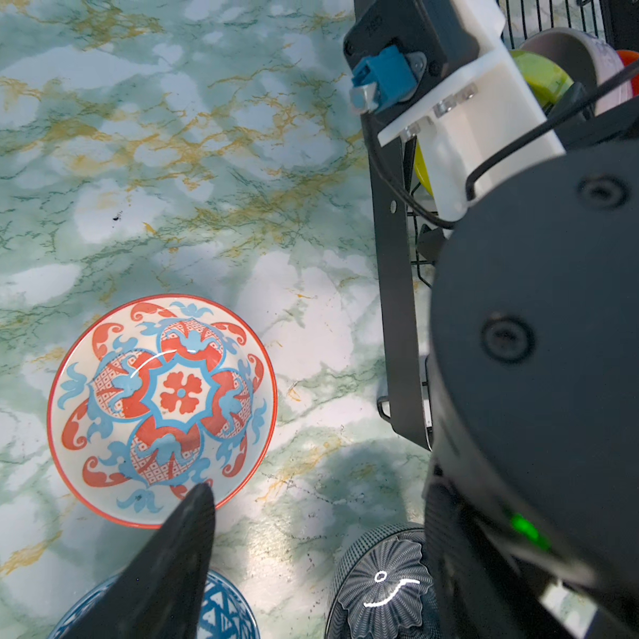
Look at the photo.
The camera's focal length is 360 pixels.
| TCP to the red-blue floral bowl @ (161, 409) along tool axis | 129 mm |
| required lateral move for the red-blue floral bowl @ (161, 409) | Left |
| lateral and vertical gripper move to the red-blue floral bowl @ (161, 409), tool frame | 106 mm to the left, then 88 mm down |
